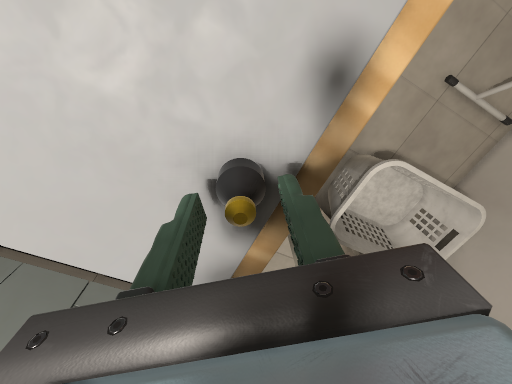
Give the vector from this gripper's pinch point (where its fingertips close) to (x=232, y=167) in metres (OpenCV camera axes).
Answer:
(-0.006, -0.020, 0.005)

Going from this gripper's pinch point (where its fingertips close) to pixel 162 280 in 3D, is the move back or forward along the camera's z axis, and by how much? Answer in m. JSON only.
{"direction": "back", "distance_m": 0.064}

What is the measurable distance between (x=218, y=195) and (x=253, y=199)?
0.027 m

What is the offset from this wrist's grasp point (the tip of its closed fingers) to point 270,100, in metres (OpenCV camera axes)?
(0.019, -0.062, 0.002)

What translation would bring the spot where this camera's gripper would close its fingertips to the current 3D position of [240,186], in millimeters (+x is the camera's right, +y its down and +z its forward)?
(0, -7, -3)

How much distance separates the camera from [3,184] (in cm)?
17.3

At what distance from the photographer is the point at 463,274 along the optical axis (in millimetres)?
1021

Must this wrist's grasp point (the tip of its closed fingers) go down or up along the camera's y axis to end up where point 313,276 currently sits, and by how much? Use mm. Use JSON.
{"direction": "down", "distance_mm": 17}

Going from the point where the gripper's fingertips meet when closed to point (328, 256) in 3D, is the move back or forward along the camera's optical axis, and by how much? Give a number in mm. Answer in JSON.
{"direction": "back", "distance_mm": 71}

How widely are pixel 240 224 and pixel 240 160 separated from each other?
1.98 inches

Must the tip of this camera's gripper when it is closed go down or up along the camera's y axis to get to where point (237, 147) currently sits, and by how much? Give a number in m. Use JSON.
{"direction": "up", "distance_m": 0.034}

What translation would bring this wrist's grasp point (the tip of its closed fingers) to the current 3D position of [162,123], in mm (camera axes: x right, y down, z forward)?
(-51, -48, 6)

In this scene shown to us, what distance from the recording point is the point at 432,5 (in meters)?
0.142

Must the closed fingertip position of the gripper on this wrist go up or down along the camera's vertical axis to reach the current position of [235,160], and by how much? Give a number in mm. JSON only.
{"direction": "up", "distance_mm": 25}

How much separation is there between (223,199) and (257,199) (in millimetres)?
22

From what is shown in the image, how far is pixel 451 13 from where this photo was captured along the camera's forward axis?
859mm

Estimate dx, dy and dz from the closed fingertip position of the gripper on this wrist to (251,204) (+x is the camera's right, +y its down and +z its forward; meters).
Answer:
(0.007, 0.003, -0.016)

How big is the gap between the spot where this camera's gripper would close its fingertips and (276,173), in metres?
0.040

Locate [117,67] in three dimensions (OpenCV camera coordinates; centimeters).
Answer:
(-8.1, -7.3, 14.2)

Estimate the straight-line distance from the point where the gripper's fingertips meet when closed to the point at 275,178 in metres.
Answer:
0.040
